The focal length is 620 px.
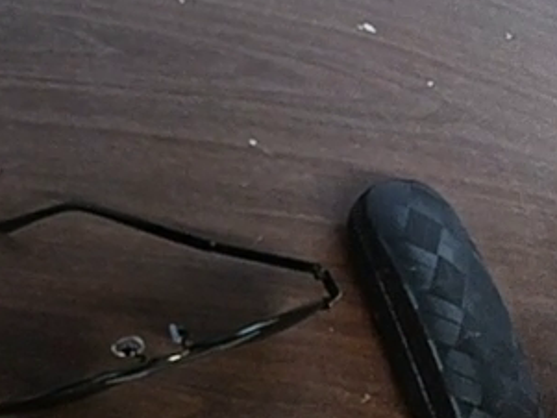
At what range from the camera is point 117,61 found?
32.3 cm

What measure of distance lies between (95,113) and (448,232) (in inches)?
7.20

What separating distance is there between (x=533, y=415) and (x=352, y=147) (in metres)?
0.171

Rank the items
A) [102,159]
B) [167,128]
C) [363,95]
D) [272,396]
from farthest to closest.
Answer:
[363,95] → [167,128] → [102,159] → [272,396]

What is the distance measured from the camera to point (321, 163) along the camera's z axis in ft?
1.087

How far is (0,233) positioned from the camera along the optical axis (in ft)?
0.828

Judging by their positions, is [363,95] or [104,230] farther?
[363,95]

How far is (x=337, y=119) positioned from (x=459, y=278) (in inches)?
4.78

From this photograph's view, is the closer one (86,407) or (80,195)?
(86,407)

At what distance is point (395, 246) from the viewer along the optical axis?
27.7 centimetres

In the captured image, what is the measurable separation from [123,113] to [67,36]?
6.2cm

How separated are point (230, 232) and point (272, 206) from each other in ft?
0.092

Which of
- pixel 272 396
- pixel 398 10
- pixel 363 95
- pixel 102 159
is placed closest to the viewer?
pixel 272 396

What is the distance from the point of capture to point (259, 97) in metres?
0.342

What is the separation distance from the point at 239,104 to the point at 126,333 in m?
0.144

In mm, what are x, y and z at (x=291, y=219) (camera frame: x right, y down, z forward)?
(6, 5, 307)

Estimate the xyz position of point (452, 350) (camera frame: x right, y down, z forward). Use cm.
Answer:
(7.5, 5.9, 25.5)

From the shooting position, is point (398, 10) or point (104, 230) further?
point (398, 10)

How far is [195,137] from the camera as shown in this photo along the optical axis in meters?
0.313

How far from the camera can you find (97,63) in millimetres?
317

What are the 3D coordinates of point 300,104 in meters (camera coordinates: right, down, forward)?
(0.013, -0.059, 0.349)

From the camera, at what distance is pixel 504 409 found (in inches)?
9.84

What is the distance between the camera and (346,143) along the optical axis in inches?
13.58
